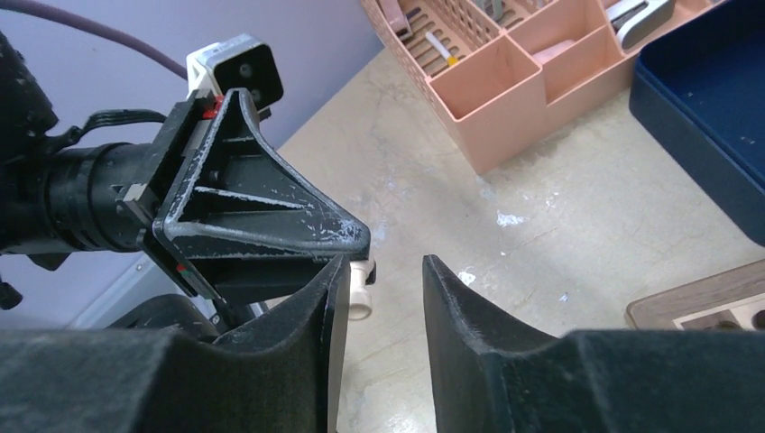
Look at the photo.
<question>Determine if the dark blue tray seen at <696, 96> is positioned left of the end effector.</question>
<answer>nope</answer>
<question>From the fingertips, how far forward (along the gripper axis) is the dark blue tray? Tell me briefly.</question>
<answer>Close to 8.8 inches.</answer>
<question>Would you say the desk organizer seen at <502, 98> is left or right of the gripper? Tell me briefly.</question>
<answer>For the desk organizer seen at <502, 98>, it's right.</answer>
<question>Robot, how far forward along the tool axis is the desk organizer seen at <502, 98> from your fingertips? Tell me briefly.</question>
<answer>8.1 inches or so.</answer>
